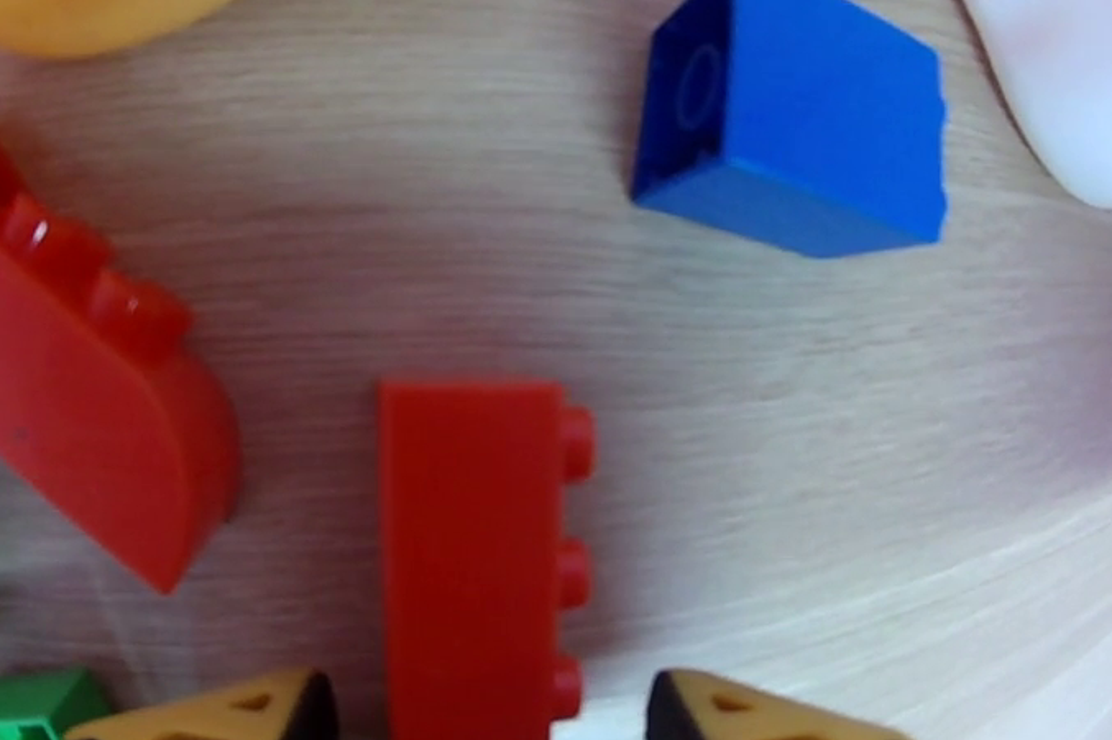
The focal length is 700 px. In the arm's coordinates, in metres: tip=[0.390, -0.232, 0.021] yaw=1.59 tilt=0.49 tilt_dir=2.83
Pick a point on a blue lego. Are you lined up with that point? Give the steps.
Blue lego: pixel (794, 104)
Going straight down, the gripper lands at: (501, 701)
Offset right in the image: about 0.033 m
Offset up in the image: about 0.080 m
Image right, in the arm's axes = (cos(yaw), sin(yaw)) = (cos(1.59), sin(1.59)) = (-0.019, 1.000)
Image up, in the arm's axes = (-sin(yaw), cos(yaw)) = (-1.000, -0.019)
Move = offset right * image right + offset up * image up = 0.033 * (-0.019, 1.000) + 0.080 * (-1.000, -0.019) = (-0.081, 0.031) m
Goal = tip + move = (0.390, -0.232) + (-0.081, 0.031) = (0.309, -0.201) m
Length of the move = sqrt((-0.081)^2 + 0.031^2) = 0.087 m
Lined up (within 0.02 m)? 0.087 >= 0.02, so no
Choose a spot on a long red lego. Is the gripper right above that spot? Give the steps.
Long red lego: pixel (473, 602)
Going straight down, the gripper lands at: (501, 701)
Offset right in the image: about -0.008 m
Offset up in the image: about 0.023 m
Image right, in the arm's axes = (cos(yaw), sin(yaw)) = (cos(1.59), sin(1.59)) = (-0.019, 1.000)
Image up, in the arm's axes = (-sin(yaw), cos(yaw)) = (-1.000, -0.019)
Move = offset right * image right + offset up * image up = -0.008 * (-0.019, 1.000) + 0.023 * (-1.000, -0.019) = (-0.023, -0.008) m
Goal = tip + move = (0.390, -0.232) + (-0.023, -0.008) = (0.367, -0.240) m
Length of the move = sqrt((-0.023)^2 + (-0.008)^2) = 0.024 m
Lined up (within 0.02 m)? 0.024 >= 0.02, so no
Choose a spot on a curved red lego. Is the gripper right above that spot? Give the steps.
Curved red lego: pixel (69, 399)
Going straight down, the gripper lands at: (501, 701)
Offset right in the image: about -0.051 m
Offset up in the image: about 0.045 m
Image right, in the arm's axes = (cos(yaw), sin(yaw)) = (cos(1.59), sin(1.59)) = (-0.019, 1.000)
Image up, in the arm's axes = (-sin(yaw), cos(yaw)) = (-1.000, -0.019)
Move = offset right * image right + offset up * image up = -0.051 * (-0.019, 1.000) + 0.045 * (-1.000, -0.019) = (-0.044, -0.052) m
Goal = tip + move = (0.390, -0.232) + (-0.044, -0.052) = (0.346, -0.284) m
Length of the move = sqrt((-0.044)^2 + (-0.052)^2) = 0.068 m
Lined up (within 0.02 m)? 0.068 >= 0.02, so no
